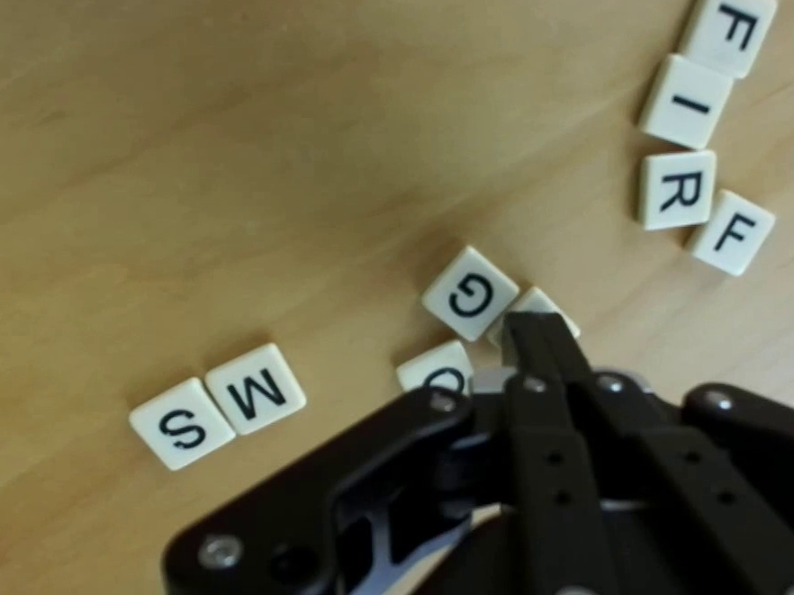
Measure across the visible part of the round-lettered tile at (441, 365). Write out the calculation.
Actual size ≈ 1.8 cm
Opposite edges: (402, 363), (473, 368)
Apparent size = √((473 − 402)² + (368 − 363)²) = 71 px
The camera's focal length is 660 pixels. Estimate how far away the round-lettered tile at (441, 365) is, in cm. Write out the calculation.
Depth = focal length × actual size ÷ apparent size = 660 × 1.8 ÷ 71 = 16.7 cm
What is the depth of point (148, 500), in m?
0.17
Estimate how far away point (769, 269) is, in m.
0.19
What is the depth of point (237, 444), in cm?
16.9
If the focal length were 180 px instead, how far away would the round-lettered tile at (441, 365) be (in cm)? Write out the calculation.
Depth = focal length × actual size ÷ apparent size = 180 × 1.8 ÷ 71 = 4.6 cm
